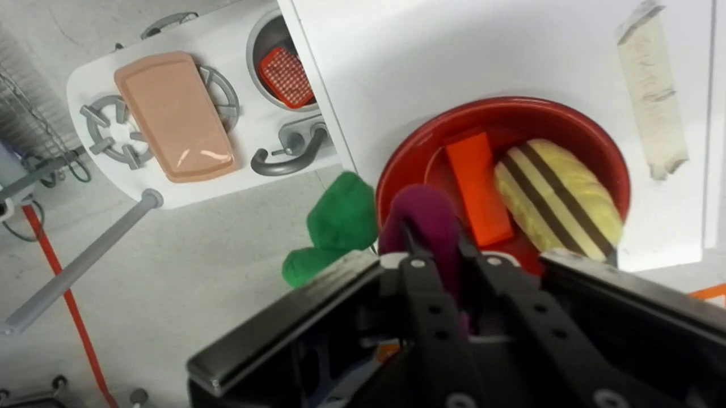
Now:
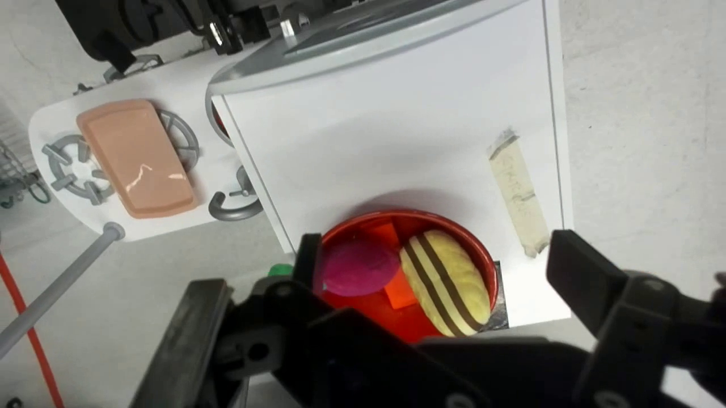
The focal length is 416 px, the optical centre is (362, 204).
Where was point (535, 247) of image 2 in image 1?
[666, 167]
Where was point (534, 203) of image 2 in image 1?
[671, 104]
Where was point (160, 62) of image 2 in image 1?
[197, 16]
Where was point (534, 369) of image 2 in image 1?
on the gripper
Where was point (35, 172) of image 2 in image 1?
[76, 149]
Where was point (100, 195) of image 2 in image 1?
[138, 159]
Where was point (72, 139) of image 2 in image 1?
[110, 100]
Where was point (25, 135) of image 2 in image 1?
[65, 109]
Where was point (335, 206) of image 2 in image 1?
[413, 117]
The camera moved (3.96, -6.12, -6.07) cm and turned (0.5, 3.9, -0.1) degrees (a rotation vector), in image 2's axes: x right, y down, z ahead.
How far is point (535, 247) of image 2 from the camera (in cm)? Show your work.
Match in image 1: (666, 167)
Lens distortion: small
With the camera's turn undone = (666, 167) rotated by (-0.5, -3.9, 0.1) degrees = (624, 173)
Parallax in x = 624 − 535 = 89 px
Pixels from centre = 624 − 362 = 262 px
Depth = (focal length × move right − pixels from centre × move ahead) / parallax = (416 × 3.96 − 262 × (-6.07)) / 89 = (1647.36 − (-1590.34)) / 89 = 3237.7 / 89 = 36.4 cm
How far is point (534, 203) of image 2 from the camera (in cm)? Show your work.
Match in image 1: (671, 104)
Lens distortion: small
With the camera's turn undone = (671, 104) rotated by (-0.5, -3.9, 0.1) degrees = (629, 113)
Parallax in x = 629 − 534 = 95 px
Pixels from centre = 629 − 362 = 267 px
Depth = (focal length × move right − pixels from centre × move ahead) / parallax = (416 × 3.96 − 267 × (-6.07)) / 95 = (1647.36 − (-1620.69)) / 95 = 3268.05 / 95 = 34.4 cm
